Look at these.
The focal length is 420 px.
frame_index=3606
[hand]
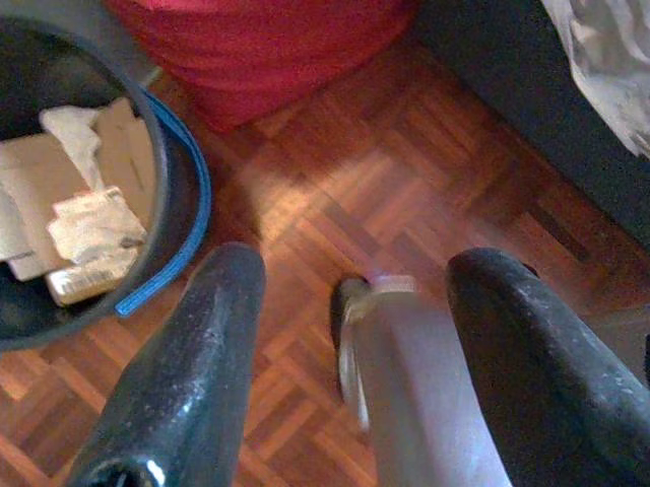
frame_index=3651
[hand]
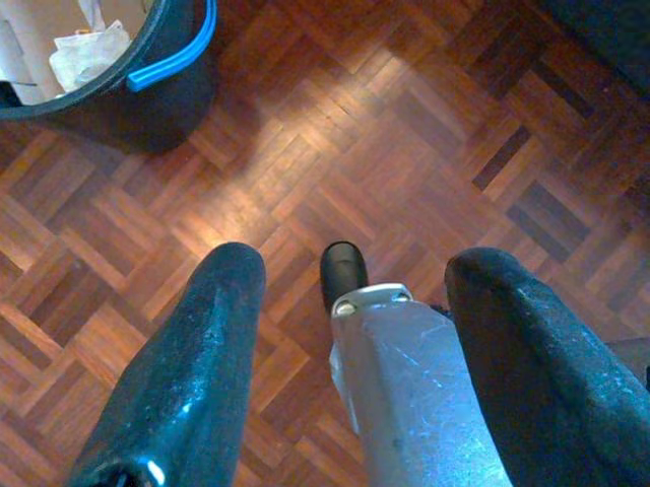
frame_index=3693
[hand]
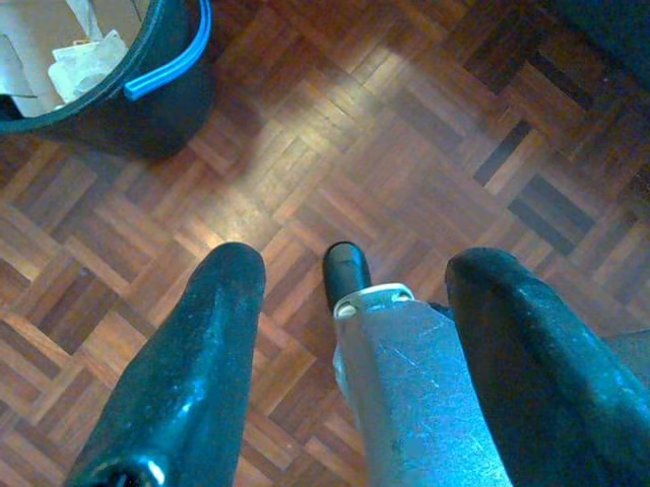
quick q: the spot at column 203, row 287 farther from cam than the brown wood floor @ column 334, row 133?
no
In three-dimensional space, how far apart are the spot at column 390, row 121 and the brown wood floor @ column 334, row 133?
about 8.9 cm
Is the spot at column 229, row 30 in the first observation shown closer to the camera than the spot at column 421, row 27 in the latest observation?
yes
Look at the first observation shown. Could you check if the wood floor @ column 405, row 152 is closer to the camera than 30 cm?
no
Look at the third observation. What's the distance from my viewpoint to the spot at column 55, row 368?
about 64.5 cm
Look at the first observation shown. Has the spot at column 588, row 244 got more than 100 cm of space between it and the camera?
no
